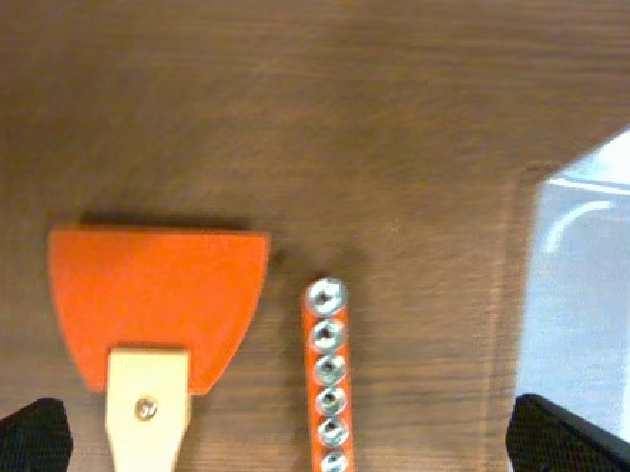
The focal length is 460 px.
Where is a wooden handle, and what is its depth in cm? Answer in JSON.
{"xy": [146, 371], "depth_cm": 20.0}
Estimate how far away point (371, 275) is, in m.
0.22
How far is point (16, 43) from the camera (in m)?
0.23
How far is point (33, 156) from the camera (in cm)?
22.9
